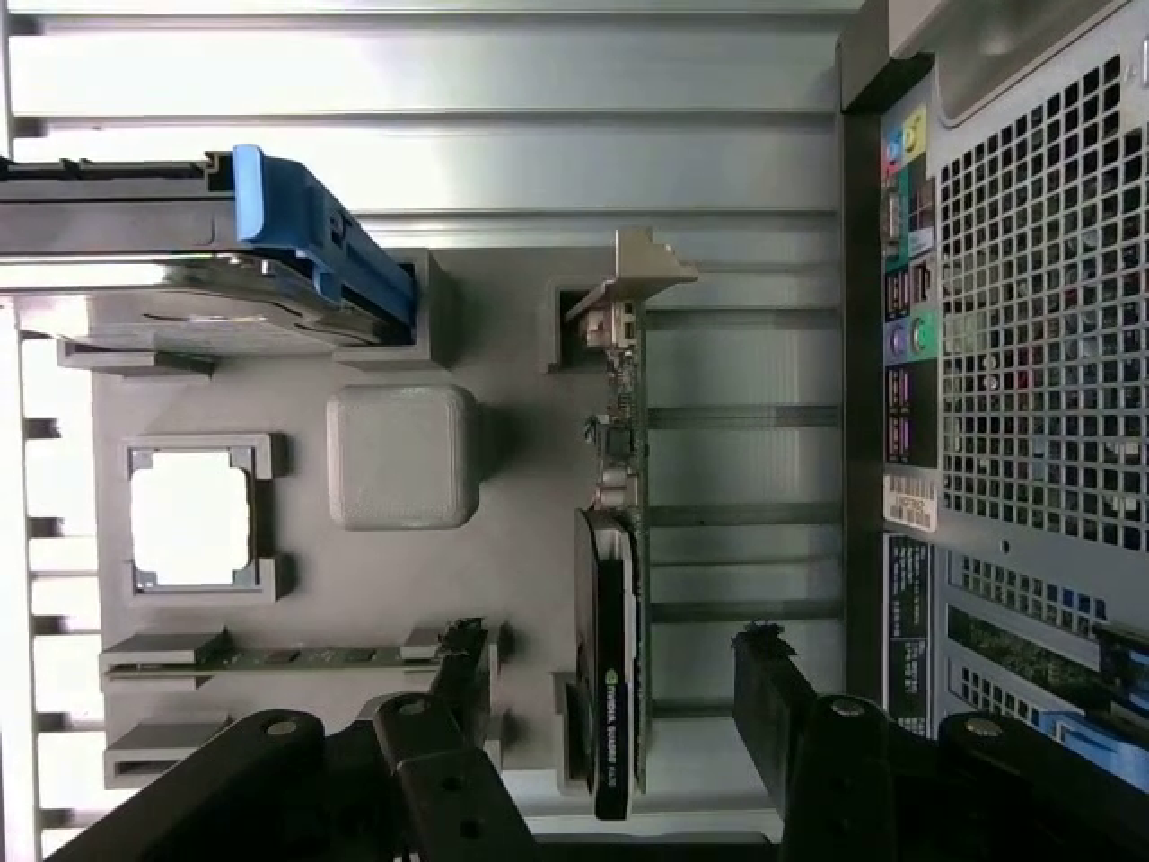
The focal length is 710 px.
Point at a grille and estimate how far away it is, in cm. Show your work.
Pixel: (1043, 205)
Edge pixels: (1044, 101), (1044, 530)
Size in pixels = 530 − 101 = 429 px
Real size ≈ 11.1 cm
Depth = focal length × real size ÷ size in pixels = 710 × 11.1 ÷ 429 = 18.4 cm
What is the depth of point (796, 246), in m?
0.284
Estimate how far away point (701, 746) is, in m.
0.291
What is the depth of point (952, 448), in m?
0.226
